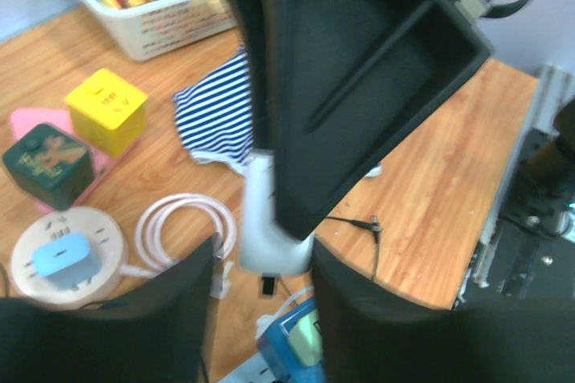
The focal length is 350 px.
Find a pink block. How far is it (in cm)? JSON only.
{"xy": [27, 117], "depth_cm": 38.3}
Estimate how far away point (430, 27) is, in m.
0.10
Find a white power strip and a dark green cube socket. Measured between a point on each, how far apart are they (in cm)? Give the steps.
White power strip: at (86, 221), depth ~ 34.7 cm
Dark green cube socket: at (46, 159), depth ~ 31.0 cm
Difference across the image ~ 6.1 cm
Depth difference = 34.7 - 31.0 = 3.7 cm
Straight-line distance = sqrt(difference across the image**2 + depth difference**2) = sqrt(6.1**2 + 3.7**2) = 7.1 cm
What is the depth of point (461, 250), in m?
0.41
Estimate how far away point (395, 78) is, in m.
0.11
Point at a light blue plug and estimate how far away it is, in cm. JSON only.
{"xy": [65, 261], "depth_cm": 28.3}
